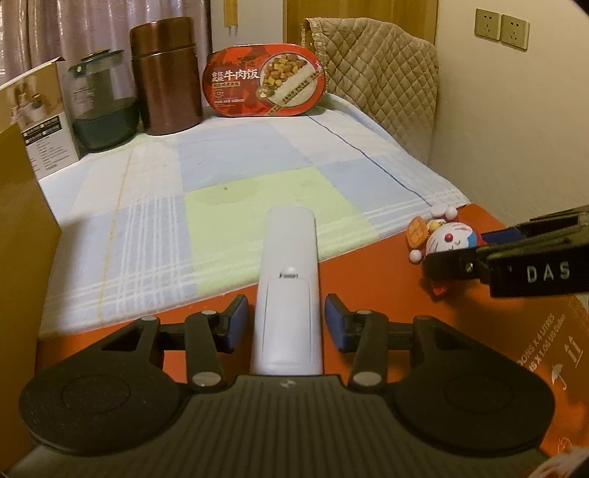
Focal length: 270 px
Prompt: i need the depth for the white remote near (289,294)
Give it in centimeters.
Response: Depth: 14.7 cm.

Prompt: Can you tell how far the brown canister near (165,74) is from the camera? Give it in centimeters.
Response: 34.1 cm or so.

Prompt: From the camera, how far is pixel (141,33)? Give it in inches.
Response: About 11.3 in from the camera.

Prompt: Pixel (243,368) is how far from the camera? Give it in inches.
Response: I'd estimate 5.1 in.

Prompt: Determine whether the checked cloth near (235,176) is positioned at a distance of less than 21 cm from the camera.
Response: No.

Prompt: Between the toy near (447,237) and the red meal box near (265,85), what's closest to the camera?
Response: The toy, by the look of it.

